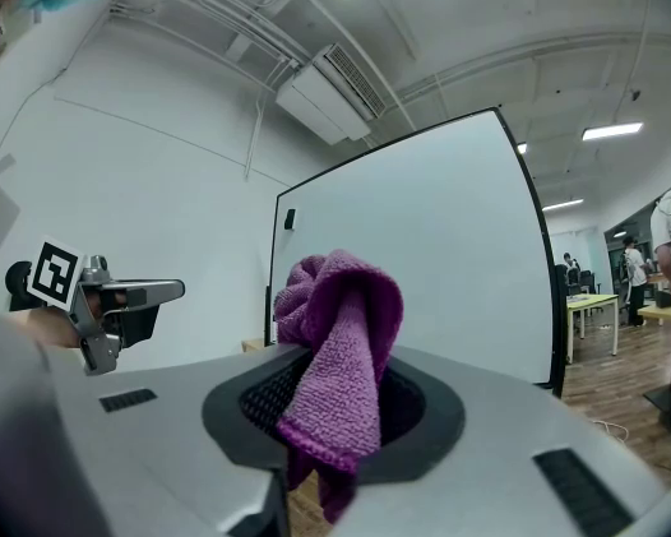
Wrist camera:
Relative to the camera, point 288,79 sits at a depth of 1.344 m.
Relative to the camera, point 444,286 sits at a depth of 0.522 m.
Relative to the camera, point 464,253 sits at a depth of 0.490 m.
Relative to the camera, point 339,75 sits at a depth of 1.219 m.
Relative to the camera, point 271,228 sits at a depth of 1.602 m.
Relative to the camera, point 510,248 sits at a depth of 0.407 m.
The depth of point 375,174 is 0.710 m.
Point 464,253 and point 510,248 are 0.129 m apart.
